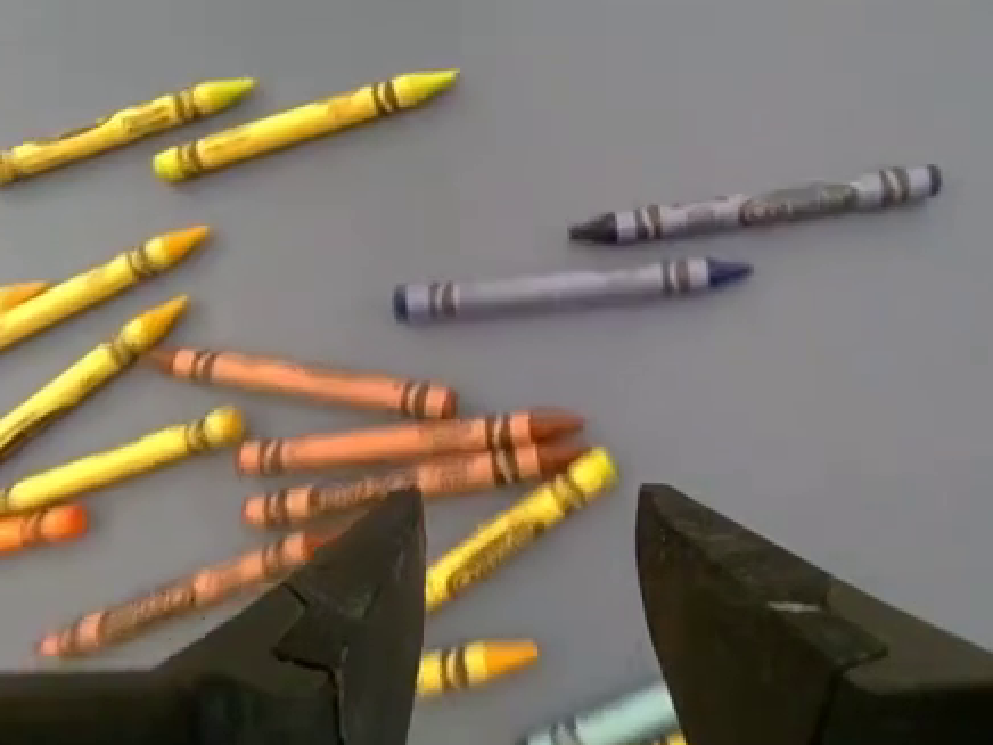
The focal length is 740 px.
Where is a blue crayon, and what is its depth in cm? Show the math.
Position in the image: (442, 299)
Opposite edges: (394, 305), (750, 272)
Apparent size = √((750 - 394)² + (305 - 272)²) = 358 px
Actual size ≈ 9.2 cm
Depth = focal length · actual size / apparent size = 740 · 9.2 / 358 = 19.0 cm
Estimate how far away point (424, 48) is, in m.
0.22
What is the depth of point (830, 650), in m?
0.06
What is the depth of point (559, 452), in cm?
18.6
